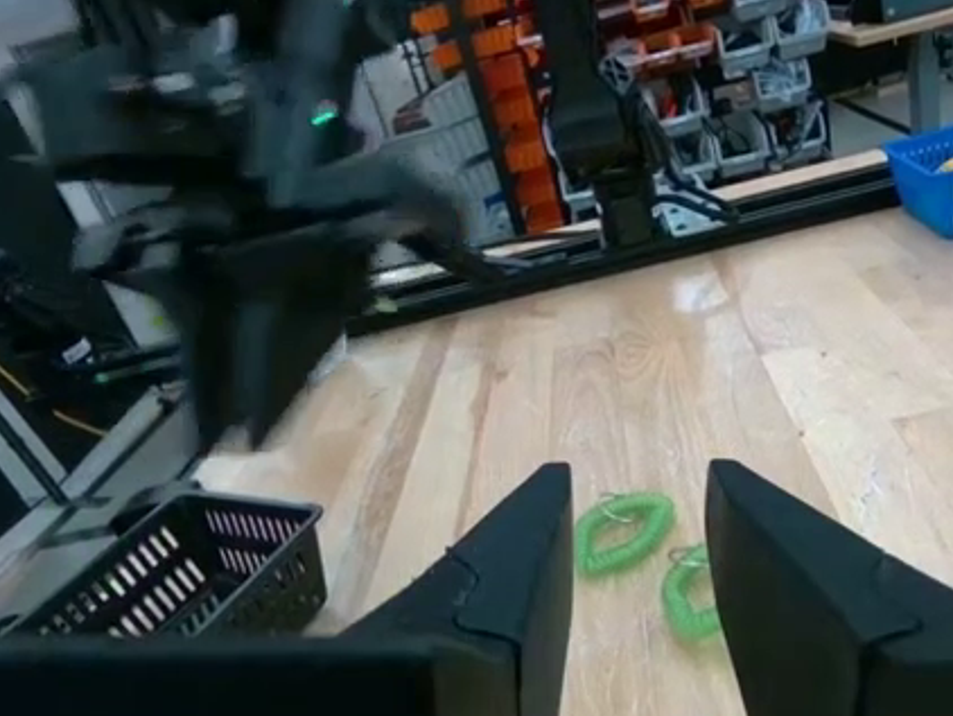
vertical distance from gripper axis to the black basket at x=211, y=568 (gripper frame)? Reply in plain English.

A correction of 19.2 centimetres down.

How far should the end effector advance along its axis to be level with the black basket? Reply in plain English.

Close to 24.3 centimetres.

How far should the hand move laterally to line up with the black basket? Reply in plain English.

20.7 centimetres left, approximately.

